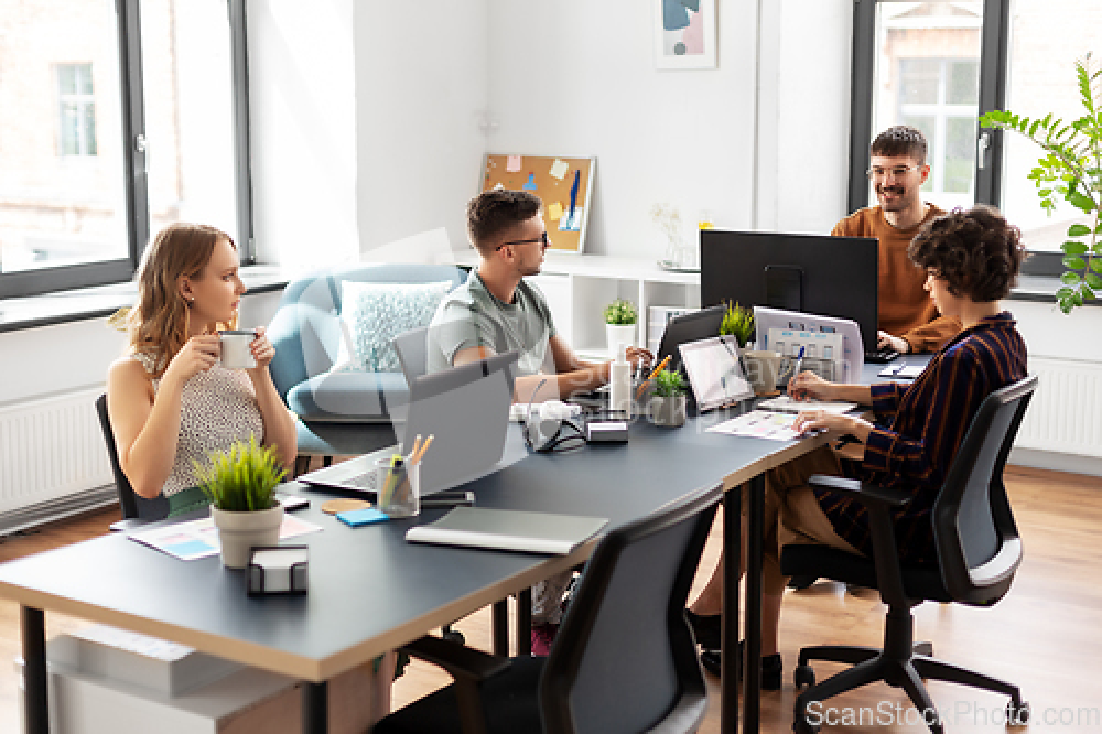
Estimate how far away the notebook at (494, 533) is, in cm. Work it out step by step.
Opposite edges: (417, 526), (590, 540)
Physical span ≈ 28.8 cm
Apparent span = √((590 − 417)² + (540 − 526)²) = 174 px
Focal length ≈ 1200 px
Distance = focal length × physical span / apparent span = 1200 × 28.8 / 174 = 198.6 cm
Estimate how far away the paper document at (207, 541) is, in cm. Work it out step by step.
Opposite edges: (146, 546), (313, 523)
Physical span ≈ 28.0 cm
Apparent span = √((313 − 146)² + (546 − 523)²) = 169 px
Distance = focal length × physical span / apparent span = 1200 × 28.0 / 169 = 198.8 cm
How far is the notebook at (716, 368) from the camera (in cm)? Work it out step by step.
Opposite edges: (705, 338), (726, 405)
Physical span ≈ 17.5 cm
Apparent span = √((726 − 705)² + (405 − 338)²) = 70 px
Distance = focal length × physical span / apparent span = 1200 × 17.5 / 70 = 300.0 cm
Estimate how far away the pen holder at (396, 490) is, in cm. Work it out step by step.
Opposite edges: (398, 454), (398, 518)
Physical span ≈ 11.1 cm
Apparent span = 518 − 454 = 64 px
Distance = focal length × physical span / apparent span = 1200 × 11.1 / 64 = 208.1 cm
